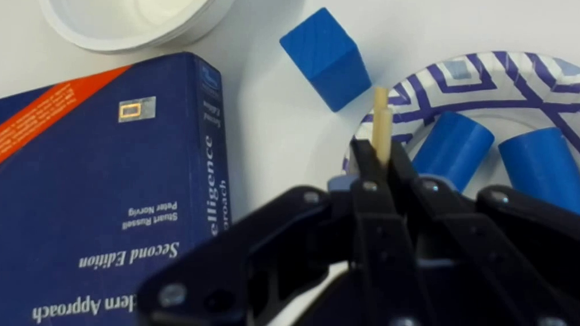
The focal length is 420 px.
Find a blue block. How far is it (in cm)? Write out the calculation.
Pixel: (319, 45)
Edges: (305, 77), (353, 41)
Apparent size = √((353 − 305)² + (77 − 41)²) = 60 px
Real size ≈ 2.9 cm
Distance = focal length × real size / apparent size = 420 × 2.9 / 60 = 20.3 cm
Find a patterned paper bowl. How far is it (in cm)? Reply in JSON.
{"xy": [524, 92], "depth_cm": 21.2}
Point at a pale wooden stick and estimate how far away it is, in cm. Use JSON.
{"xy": [384, 113], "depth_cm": 15.8}
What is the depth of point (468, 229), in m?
0.098
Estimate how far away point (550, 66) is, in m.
0.201
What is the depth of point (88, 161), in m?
0.245
